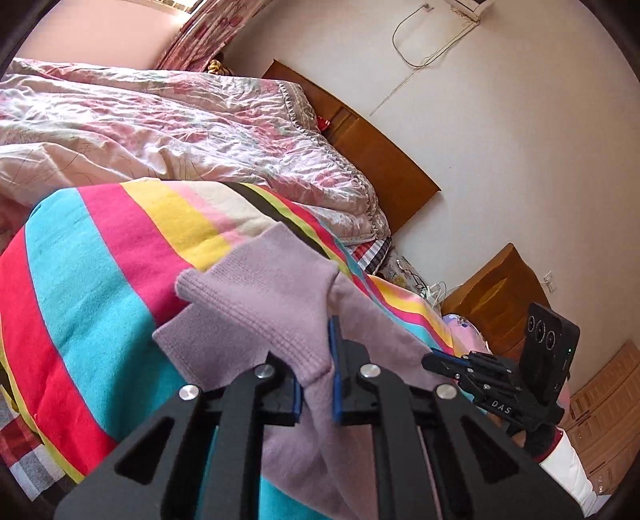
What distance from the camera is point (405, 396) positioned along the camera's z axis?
0.066 meters

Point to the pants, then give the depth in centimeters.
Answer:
(276, 304), 10.6 centimeters

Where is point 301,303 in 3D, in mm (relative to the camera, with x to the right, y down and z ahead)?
(-9, 19, 118)

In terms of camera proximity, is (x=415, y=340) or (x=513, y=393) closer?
(x=513, y=393)

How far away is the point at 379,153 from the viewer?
143.2 centimetres

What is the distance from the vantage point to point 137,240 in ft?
0.467

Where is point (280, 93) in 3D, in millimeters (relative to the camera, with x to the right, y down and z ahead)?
(-231, -1020, 1228)

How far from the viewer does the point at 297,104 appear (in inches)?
50.16

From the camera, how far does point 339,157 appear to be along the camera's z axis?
1.359 m

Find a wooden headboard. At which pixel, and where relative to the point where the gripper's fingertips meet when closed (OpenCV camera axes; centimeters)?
(380,160), offset (38.7, -68.5, 131.1)

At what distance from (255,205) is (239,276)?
0.198 meters

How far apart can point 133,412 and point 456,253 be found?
1.767 m

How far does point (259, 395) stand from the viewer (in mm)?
71

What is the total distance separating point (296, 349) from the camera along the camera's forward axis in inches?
3.46

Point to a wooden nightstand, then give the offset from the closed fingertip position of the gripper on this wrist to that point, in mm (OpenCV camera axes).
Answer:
(496, 297), offset (1192, 193, 1210)

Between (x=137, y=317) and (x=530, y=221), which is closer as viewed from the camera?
(x=137, y=317)

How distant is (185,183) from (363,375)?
26.2cm

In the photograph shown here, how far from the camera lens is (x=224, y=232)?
0.675ft

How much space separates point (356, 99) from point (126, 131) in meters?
1.503

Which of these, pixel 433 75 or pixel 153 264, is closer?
pixel 153 264
